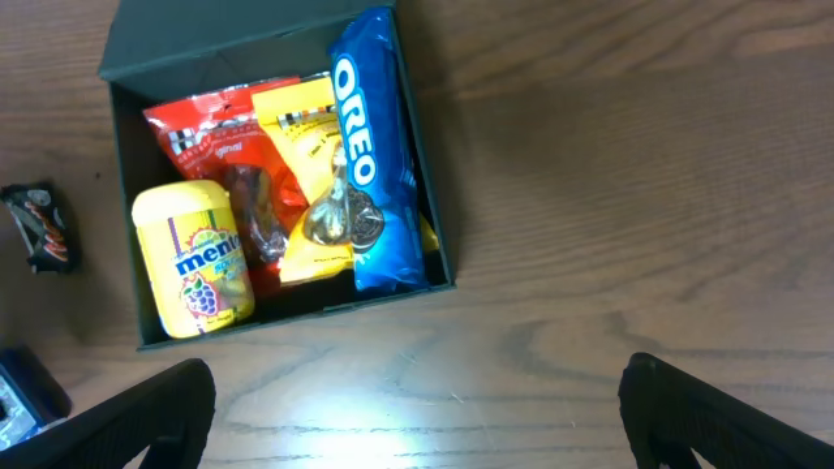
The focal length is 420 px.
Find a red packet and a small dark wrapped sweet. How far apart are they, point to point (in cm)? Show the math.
Red packet: at (210, 130), depth ~ 30.5 cm
Small dark wrapped sweet: at (39, 226), depth ~ 32.8 cm
Gap across the image ~ 16.1 cm
Depth gap = 32.8 - 30.5 = 2.3 cm
Total distance = sqrt(gap across the image**2 + depth gap**2) = sqrt(16.1**2 + 2.3**2) = 16.3 cm
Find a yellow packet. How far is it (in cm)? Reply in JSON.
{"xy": [306, 130], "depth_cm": 29.5}
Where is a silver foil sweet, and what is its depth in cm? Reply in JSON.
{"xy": [342, 215], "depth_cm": 28.0}
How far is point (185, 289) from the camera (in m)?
0.243
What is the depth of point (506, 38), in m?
0.338
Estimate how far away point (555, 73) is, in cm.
33.1
